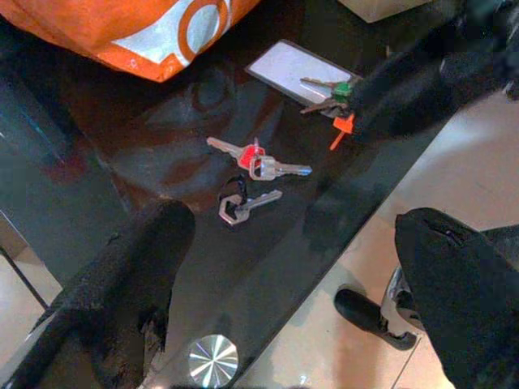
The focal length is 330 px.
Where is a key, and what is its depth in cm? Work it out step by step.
Pixel: (265, 169)
Opposite edges: (250, 168), (310, 168)
Size in pixels = 310 - 250 = 60 px
Actual size ≈ 4.6 cm
Distance from the camera = focal length * actual size / size in pixels = 330 * 4.6 / 60 = 25.3 cm
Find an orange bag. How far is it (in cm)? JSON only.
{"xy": [150, 38], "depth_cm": 25.5}
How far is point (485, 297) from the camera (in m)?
0.067
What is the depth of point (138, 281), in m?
0.068
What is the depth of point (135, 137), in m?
0.269
